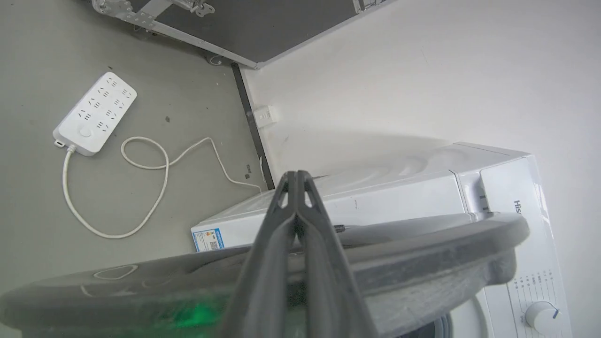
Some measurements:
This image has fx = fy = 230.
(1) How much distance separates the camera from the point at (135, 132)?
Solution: 67 centimeters
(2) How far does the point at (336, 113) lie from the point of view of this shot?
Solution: 107 centimeters
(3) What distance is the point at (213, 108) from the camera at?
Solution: 102 centimeters
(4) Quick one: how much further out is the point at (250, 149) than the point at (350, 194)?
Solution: 61 centimeters
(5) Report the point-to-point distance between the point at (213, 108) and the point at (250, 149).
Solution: 27 centimeters
